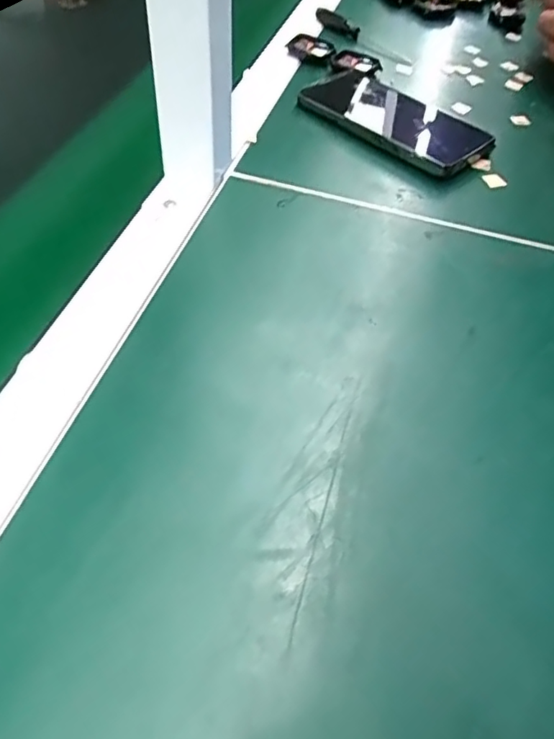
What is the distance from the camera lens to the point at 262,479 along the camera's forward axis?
277 mm

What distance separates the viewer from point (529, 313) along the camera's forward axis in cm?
36.4

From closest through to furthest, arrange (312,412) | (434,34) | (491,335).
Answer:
(312,412)
(491,335)
(434,34)

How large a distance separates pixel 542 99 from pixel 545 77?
0.188 feet

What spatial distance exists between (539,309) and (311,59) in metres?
0.360

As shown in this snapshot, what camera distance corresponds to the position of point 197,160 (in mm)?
405

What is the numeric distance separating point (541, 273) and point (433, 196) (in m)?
0.108

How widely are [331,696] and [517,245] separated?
12.46 inches

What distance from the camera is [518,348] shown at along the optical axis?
1.155 feet

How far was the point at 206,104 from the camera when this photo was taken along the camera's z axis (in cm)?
37.2

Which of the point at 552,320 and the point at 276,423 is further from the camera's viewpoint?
the point at 552,320

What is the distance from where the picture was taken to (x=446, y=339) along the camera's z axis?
35.1 centimetres

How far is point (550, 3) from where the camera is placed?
22.45 inches

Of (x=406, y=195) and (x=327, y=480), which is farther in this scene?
(x=406, y=195)

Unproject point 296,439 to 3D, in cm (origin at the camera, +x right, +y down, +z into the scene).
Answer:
(1.0, 3.6, 29.3)

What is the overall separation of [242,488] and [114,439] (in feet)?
0.237

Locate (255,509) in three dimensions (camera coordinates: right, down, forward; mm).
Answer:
(-10, 65, 266)

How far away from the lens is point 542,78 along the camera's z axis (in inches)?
23.19

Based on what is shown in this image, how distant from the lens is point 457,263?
0.387m

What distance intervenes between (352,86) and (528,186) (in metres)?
0.182

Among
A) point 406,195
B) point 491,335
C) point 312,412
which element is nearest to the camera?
point 312,412

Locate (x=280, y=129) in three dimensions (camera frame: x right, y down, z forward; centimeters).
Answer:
(0.3, -20.8, 49.3)

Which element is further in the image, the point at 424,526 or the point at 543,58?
the point at 543,58
